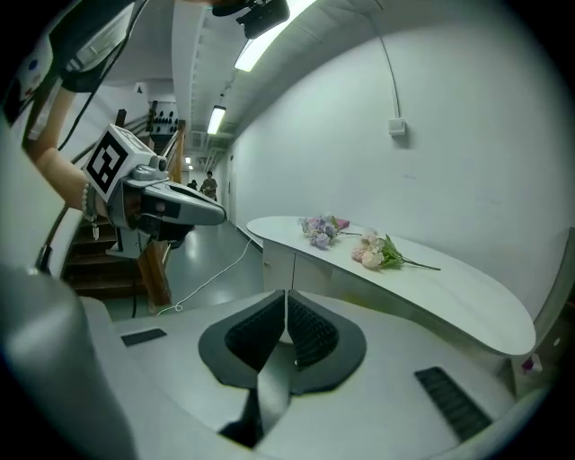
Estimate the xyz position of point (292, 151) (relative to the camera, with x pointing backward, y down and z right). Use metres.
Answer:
(-1.212, -0.740, 0.045)

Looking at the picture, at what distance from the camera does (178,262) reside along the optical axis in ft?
4.893

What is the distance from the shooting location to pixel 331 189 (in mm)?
892

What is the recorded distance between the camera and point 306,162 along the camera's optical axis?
1065mm

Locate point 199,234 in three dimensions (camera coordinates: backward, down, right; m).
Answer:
(-2.683, 0.143, -1.963)

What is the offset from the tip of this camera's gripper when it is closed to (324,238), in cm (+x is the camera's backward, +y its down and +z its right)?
(-29.5, -2.0, 11.9)

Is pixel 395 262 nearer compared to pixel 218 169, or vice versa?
pixel 395 262

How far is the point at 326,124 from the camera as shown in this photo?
845mm

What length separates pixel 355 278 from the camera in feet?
0.930

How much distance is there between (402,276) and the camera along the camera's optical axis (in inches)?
10.14

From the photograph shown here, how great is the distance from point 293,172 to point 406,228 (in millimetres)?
1019

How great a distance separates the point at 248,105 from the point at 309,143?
229.7 centimetres

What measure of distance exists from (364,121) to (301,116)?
67.1 cm

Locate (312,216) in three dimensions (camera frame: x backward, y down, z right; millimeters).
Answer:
(-1073, -93, 196)

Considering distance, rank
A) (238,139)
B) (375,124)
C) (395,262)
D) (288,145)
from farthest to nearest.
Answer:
(238,139) > (288,145) > (375,124) > (395,262)

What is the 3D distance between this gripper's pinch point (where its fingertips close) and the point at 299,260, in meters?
0.450

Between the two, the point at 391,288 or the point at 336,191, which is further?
the point at 336,191

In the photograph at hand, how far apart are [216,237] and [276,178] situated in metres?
1.882

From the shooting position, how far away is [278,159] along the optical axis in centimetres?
143.1

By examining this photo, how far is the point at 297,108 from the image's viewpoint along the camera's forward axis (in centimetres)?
107.0

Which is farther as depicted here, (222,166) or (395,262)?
(222,166)

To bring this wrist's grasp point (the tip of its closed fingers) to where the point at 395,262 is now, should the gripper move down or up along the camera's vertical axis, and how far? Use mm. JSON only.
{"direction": "down", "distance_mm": 41}

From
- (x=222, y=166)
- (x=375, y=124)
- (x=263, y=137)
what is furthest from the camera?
(x=222, y=166)

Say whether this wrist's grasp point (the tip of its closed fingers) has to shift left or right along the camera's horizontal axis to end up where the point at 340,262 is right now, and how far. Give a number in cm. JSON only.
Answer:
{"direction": "right", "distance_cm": 14.5}

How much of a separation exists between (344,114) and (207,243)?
8.520ft

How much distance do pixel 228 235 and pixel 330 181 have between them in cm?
245.8

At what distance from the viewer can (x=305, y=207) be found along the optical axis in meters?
1.137
